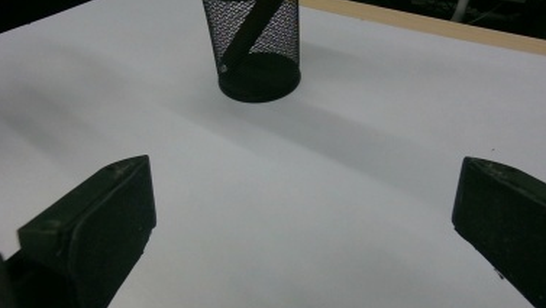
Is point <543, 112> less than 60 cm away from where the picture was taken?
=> yes
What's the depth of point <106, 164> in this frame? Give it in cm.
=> 25.2
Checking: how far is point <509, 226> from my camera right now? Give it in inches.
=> 2.9
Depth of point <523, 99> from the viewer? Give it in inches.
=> 10.7
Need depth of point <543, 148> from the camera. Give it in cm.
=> 23.4
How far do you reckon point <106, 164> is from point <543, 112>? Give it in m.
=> 0.362
